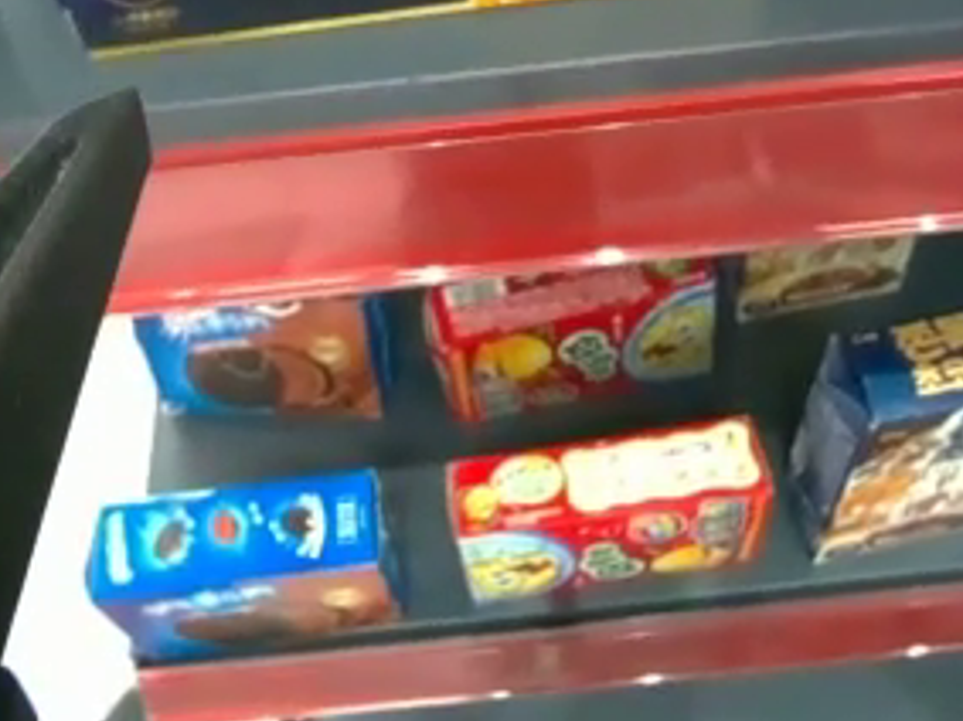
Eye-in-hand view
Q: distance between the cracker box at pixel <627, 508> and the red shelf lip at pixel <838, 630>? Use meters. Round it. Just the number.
0.14

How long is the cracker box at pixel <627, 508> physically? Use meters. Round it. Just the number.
0.14

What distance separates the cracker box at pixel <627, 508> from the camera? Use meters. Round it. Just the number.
0.48

